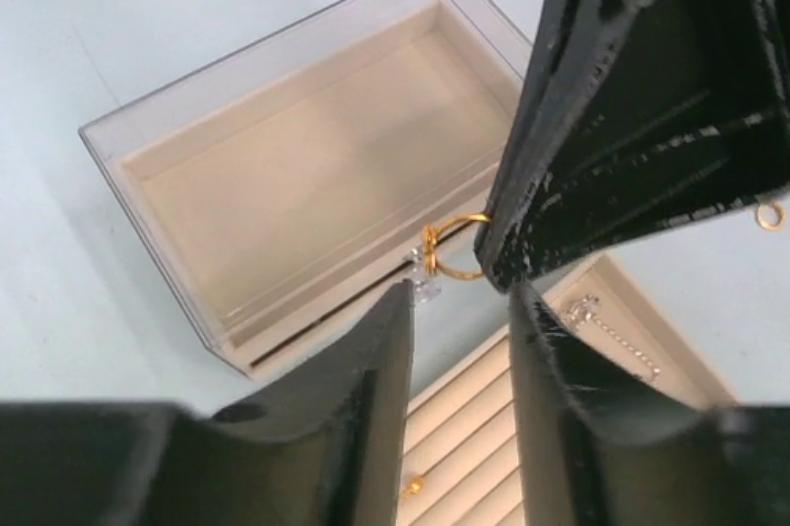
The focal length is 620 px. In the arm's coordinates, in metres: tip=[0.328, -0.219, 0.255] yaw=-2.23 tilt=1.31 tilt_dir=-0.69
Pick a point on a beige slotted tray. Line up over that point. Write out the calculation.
Beige slotted tray: pixel (476, 471)
Going straight down, the gripper lands at: (420, 419)
Offset right in the picture ≈ 0.032 m
Offset up in the picture ≈ -0.030 m
Picture right, in the arm's axes = (cos(yaw), sin(yaw)) = (cos(-2.23), sin(-2.23)) = (-0.612, -0.790)
Picture up, in the arm's axes = (-sin(yaw), cos(yaw)) = (0.790, -0.612)
Move = offset right × picture right + offset up × picture up = 0.032 × (-0.612, -0.790) + (-0.030) × (0.790, -0.612) = (-0.043, -0.007) m
New position = tip + move = (0.328, -0.219) + (-0.043, -0.007) = (0.285, -0.226) m
Length of the move = √((-0.043)² + (-0.007)²) = 0.044 m
Lined up to begin with (within 0.02 m)? 0.044 ≥ 0.02, so no
